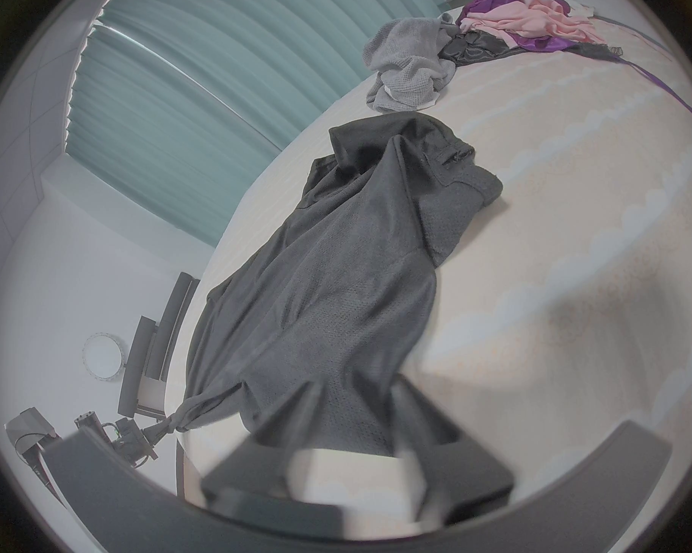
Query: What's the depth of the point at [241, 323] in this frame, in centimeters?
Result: Somewhere near 24 centimeters.
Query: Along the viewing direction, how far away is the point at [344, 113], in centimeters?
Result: Looks like 48 centimeters.
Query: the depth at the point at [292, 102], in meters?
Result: Estimated at 1.06 meters.
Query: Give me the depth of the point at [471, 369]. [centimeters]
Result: I'd say 7 centimeters.
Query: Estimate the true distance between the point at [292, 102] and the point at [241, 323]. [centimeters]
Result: My estimate is 153 centimeters.
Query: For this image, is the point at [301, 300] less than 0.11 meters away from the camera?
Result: No.
